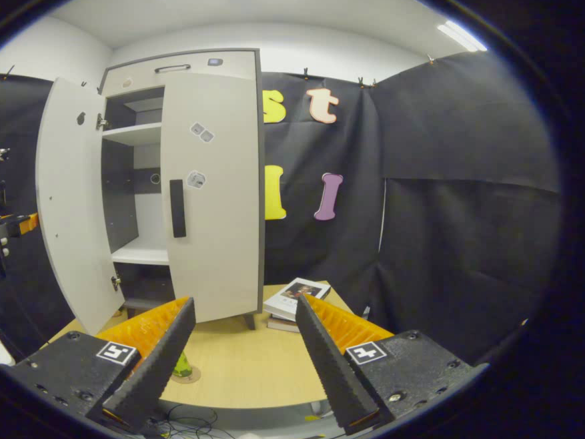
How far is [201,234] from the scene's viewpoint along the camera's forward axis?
52.0cm

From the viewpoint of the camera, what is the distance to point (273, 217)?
1107 millimetres

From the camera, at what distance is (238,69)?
47.1cm

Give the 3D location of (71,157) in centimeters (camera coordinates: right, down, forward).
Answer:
(-51.8, -17.6, 28.4)

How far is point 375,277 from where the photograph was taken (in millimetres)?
1322

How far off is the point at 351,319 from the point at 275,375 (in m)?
0.585

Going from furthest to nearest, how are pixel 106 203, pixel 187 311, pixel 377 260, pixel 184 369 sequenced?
pixel 377 260 → pixel 106 203 → pixel 184 369 → pixel 187 311

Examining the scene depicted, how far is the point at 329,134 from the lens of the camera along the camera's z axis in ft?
3.629

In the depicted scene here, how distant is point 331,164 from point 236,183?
74.2cm

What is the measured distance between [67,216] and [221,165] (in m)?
0.432

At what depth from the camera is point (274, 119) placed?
3.370 ft

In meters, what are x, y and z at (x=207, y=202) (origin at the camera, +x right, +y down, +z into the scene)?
(-0.214, -0.049, 0.509)

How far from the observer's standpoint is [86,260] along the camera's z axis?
0.366m

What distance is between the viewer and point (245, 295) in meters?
0.614

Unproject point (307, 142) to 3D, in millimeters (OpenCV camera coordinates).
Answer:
(98, -455, 1068)

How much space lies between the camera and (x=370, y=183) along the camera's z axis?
1.186m

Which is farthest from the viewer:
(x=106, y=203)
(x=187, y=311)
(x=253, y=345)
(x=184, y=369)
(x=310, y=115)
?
(x=310, y=115)

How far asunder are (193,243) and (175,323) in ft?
1.520

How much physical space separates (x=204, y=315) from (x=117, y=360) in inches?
24.96

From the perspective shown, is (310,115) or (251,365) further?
(310,115)

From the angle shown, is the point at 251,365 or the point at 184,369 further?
the point at 251,365

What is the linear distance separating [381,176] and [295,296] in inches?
35.22

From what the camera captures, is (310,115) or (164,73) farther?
(310,115)
